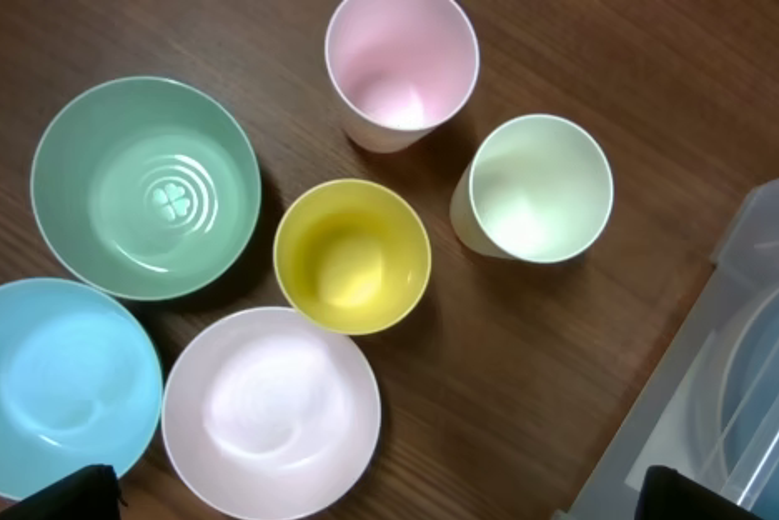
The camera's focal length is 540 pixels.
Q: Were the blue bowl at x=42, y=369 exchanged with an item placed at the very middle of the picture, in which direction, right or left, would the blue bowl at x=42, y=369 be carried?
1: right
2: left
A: 1
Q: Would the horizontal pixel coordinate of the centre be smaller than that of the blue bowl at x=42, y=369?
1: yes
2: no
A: 2
